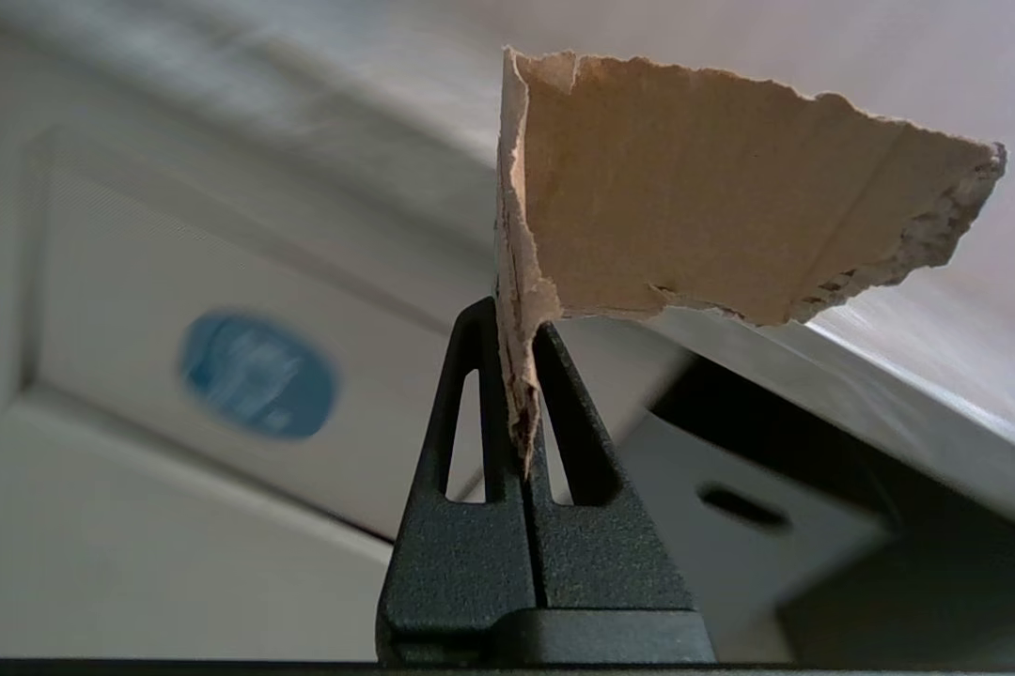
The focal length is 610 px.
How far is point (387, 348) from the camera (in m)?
0.341
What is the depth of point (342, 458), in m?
0.398
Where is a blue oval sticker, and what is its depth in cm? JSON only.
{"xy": [257, 375], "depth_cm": 36.5}
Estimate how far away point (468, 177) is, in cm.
24.3
